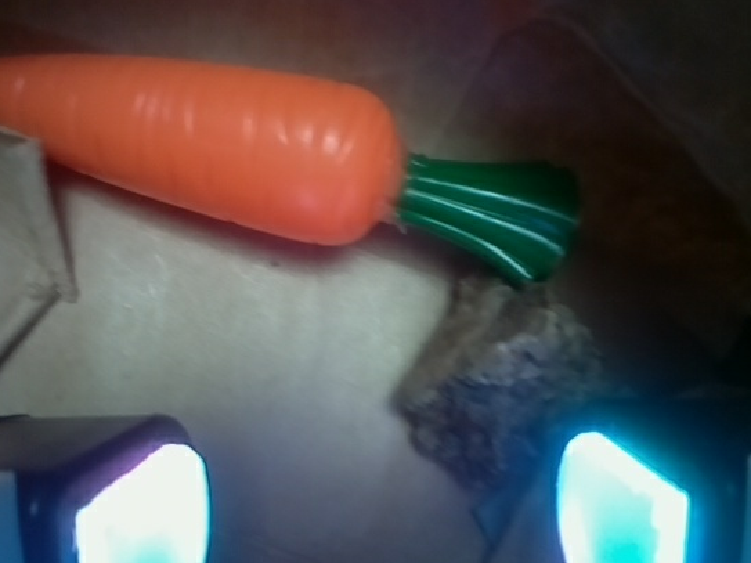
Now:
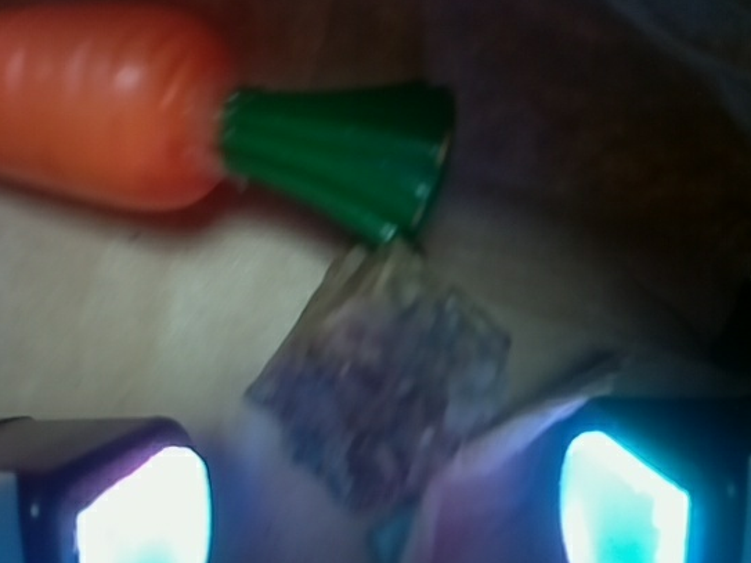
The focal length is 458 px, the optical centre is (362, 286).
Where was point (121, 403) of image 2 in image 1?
[271, 405]
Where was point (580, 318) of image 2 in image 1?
[621, 341]
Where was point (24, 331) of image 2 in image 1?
[178, 341]
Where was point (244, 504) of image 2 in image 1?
[376, 488]
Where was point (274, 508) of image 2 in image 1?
[400, 490]
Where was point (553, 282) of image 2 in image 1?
[603, 312]
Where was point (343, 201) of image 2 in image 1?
[491, 252]
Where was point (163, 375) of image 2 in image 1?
[307, 381]
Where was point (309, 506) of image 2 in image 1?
[427, 488]
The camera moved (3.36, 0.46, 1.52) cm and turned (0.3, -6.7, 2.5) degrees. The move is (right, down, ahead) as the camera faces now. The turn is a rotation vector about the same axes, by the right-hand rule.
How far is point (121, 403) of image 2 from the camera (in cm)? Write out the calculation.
Same point in image 1: (271, 405)
Lens distortion: small
With the camera's turn undone = (271, 405) rotated by (-0.3, 6.7, -2.5) degrees = (331, 408)
Disparity in x = 331 - 121 = 210 px
Pixels from centre = 331 - 362 = -31 px
Depth = (focal length * move right - pixels from centre * move ahead) / disparity = (458 * 3.36 - (-31) * 1.52) / 210 = (1538.88 - (-47.12)) / 210 = 1586 / 210 = 7.6 cm
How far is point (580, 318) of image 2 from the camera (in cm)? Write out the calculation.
Same point in image 1: (621, 341)
Lens distortion: small
With the camera's turn undone = (621, 341) rotated by (-0.3, 6.7, -2.5) degrees = (700, 334)
Disparity in x = 700 - 580 = 120 px
Pixels from centre = 700 - 362 = 338 px
Depth = (focal length * move right - pixels from centre * move ahead) / disparity = (458 * 3.36 - 338 * 1.52) / 120 = (1538.88 - 513.76) / 120 = 1025.12 / 120 = 8.5 cm
